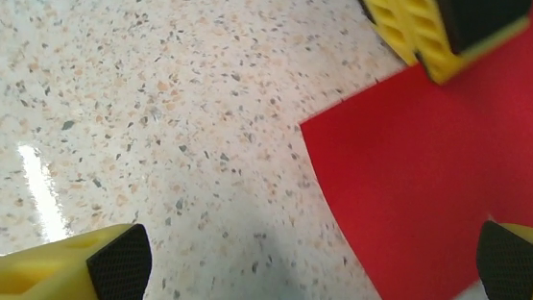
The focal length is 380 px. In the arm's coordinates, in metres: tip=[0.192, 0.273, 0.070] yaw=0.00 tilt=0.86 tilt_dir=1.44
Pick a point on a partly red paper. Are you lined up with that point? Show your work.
Partly red paper: at (419, 160)
Going straight down, the gripper lands at: (291, 250)
Offset right in the image: about 0.055 m
Offset up in the image: about 0.037 m
Image right, in the arm's axes = (cos(yaw), sin(yaw)) = (cos(0.00), sin(0.00)) = (1.000, 0.000)
Image up, in the arm's axes = (-sin(yaw), cos(yaw)) = (0.000, 1.000)
Move = offset right * image right + offset up * image up = 0.055 * (1.000, 0.000) + 0.037 * (0.000, 1.000) = (0.055, 0.037) m
New position = tip + move = (0.192, 0.273) + (0.055, 0.037) = (0.247, 0.310) m
Length of the move = sqrt(0.055^2 + 0.037^2) = 0.066 m
Lined up (within 0.02 m)? 0.066 >= 0.02, so no
